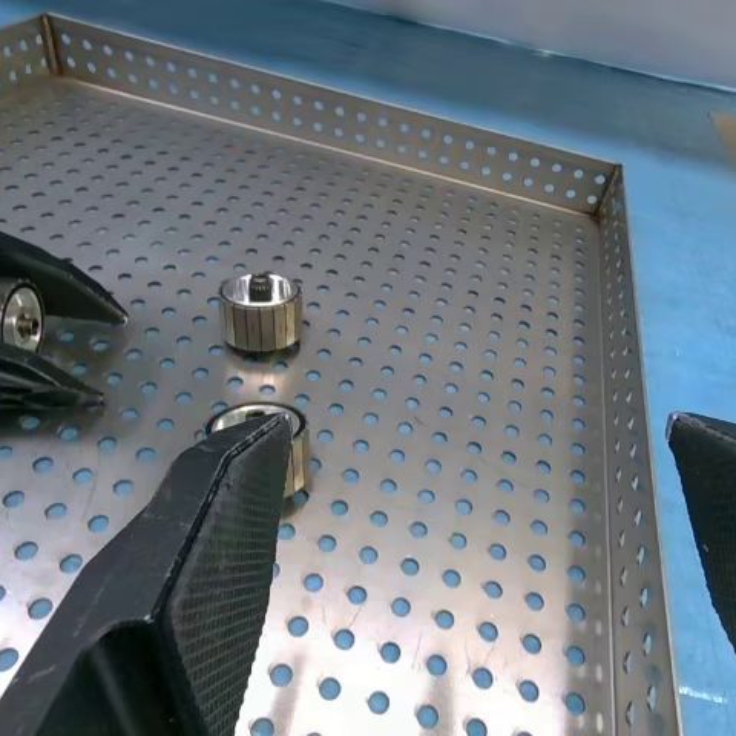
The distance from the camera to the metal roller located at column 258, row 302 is 25.5cm.
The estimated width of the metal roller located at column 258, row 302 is 3.3cm.
